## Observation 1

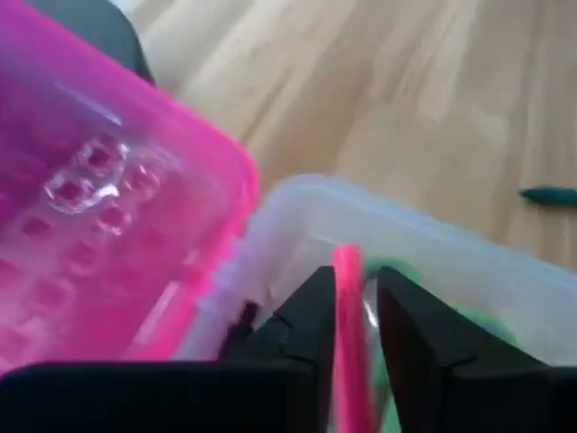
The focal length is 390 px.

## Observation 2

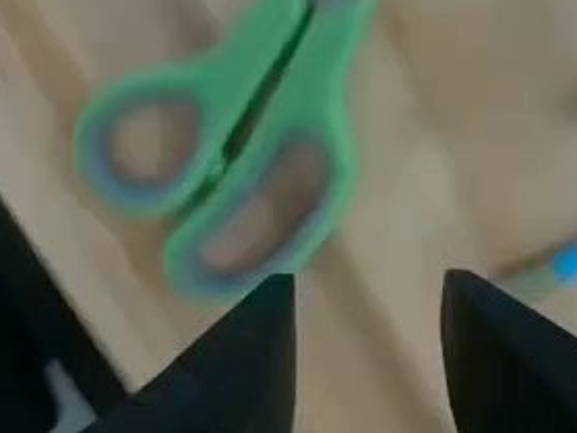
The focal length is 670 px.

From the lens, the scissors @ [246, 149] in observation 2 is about 0.186 meters away.
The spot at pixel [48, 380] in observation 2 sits 0.241 meters from the camera.
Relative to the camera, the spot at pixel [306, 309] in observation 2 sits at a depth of 0.205 meters.
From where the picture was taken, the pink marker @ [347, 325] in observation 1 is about 0.101 meters away.
